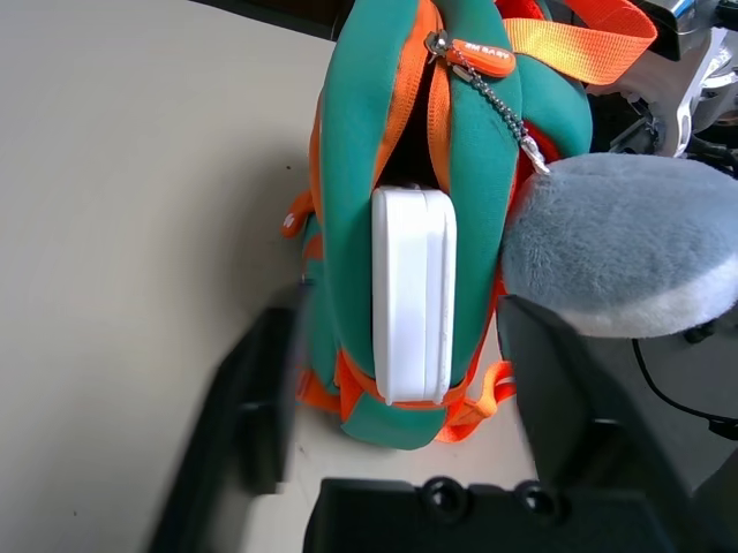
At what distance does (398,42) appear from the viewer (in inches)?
6.30

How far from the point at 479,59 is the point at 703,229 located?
9.2 centimetres

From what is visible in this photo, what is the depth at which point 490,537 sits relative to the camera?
0.058 meters

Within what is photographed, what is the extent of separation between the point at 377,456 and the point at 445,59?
25.2cm

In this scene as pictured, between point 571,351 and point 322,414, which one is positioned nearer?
point 571,351

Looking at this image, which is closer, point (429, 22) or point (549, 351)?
point (549, 351)

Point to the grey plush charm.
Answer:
(623,236)

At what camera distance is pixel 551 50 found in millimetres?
172

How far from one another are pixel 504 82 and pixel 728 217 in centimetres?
8.4

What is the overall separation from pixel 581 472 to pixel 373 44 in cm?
14.9

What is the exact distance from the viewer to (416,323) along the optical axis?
0.563 feet

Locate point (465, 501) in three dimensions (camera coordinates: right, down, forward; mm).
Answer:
(13, 30, 60)

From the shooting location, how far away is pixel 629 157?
16.8 centimetres

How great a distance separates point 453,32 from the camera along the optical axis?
0.537ft

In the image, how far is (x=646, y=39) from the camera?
7.08 inches

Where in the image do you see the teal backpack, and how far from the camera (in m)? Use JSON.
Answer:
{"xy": [345, 229], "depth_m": 0.175}

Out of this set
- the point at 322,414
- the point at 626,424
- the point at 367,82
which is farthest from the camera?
the point at 322,414

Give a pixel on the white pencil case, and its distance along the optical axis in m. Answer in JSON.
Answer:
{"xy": [414, 298], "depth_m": 0.168}

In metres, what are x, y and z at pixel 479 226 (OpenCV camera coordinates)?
(0.041, -0.020, 0.169)

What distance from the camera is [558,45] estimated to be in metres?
0.173
